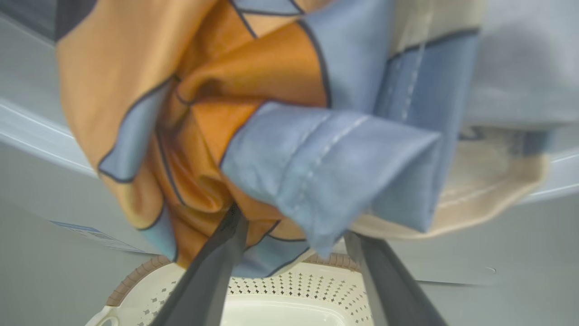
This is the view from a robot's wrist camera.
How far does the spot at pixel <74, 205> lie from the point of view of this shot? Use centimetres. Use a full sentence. From the lens, the spot at pixel <74, 205> is about 19.4 cm away.
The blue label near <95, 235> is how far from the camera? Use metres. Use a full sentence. The blue label near <95, 235> is at a depth of 0.269 m.
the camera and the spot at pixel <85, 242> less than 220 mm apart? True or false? false
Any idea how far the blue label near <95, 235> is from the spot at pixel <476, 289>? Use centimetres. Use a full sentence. The real-world distance between the blue label near <95, 235> and the spot at pixel <476, 289> is approximately 57.6 cm.
